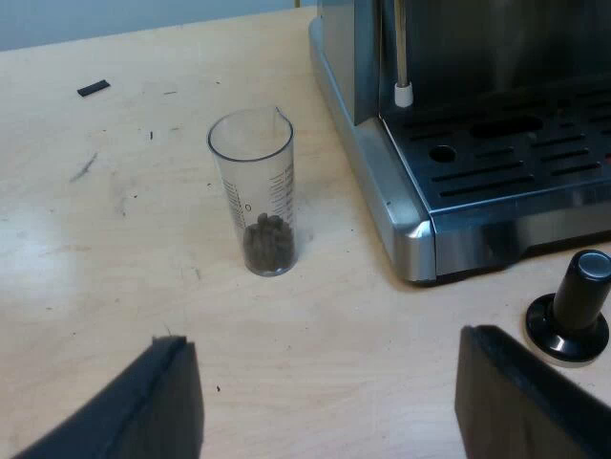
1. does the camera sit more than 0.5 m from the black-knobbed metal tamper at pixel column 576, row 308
No.
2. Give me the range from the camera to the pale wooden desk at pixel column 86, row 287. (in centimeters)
42.1 cm.
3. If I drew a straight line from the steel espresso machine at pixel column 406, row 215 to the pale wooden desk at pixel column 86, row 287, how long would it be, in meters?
0.234 m.
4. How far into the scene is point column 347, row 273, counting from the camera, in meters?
0.417 m.
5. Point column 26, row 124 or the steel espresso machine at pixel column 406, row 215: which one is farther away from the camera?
Point column 26, row 124.
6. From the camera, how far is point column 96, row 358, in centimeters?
38.0 cm.
